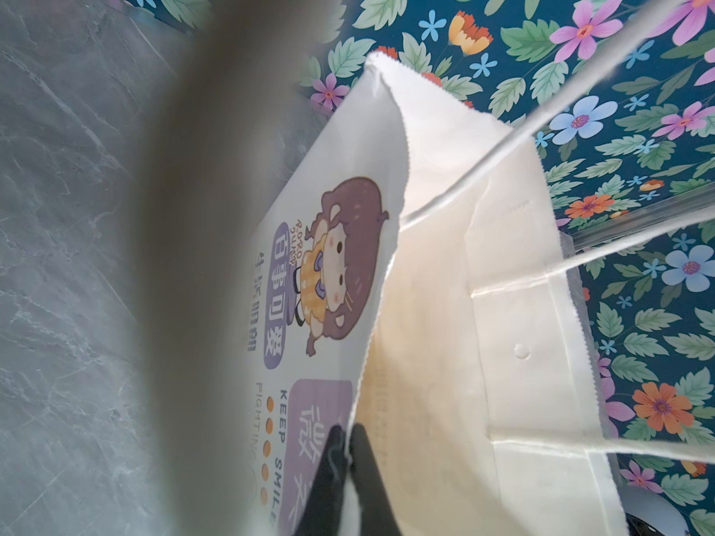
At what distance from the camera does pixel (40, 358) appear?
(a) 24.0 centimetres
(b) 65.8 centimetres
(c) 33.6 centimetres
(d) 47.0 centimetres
a
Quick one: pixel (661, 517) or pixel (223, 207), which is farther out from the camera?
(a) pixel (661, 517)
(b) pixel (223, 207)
a
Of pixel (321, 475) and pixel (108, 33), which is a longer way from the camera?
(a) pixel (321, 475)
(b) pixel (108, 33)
b
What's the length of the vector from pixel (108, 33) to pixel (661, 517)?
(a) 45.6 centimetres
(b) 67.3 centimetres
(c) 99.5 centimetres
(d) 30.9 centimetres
c
